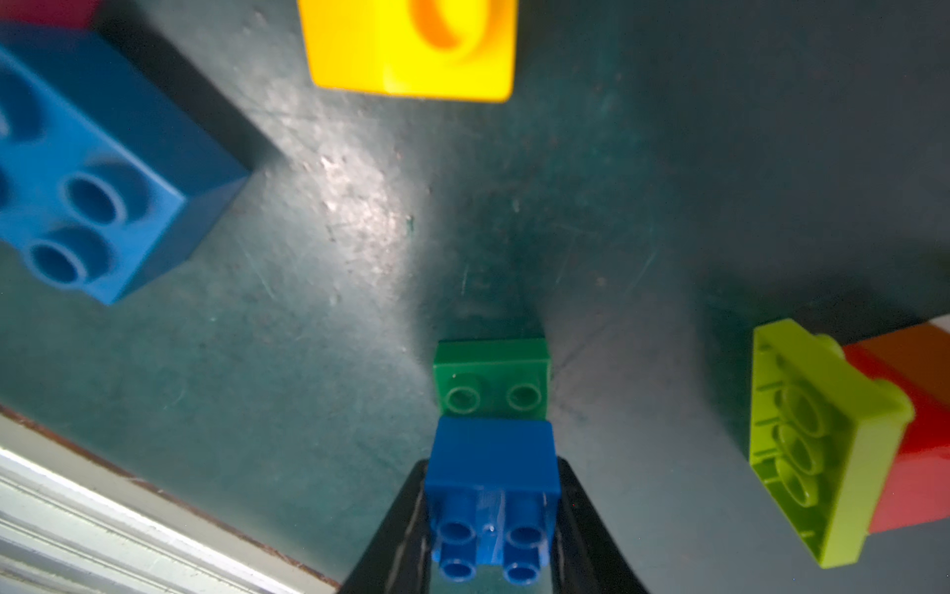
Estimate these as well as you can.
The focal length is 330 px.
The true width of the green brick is 21 mm.
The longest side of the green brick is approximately 31 mm.
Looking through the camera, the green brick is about 89 mm away.
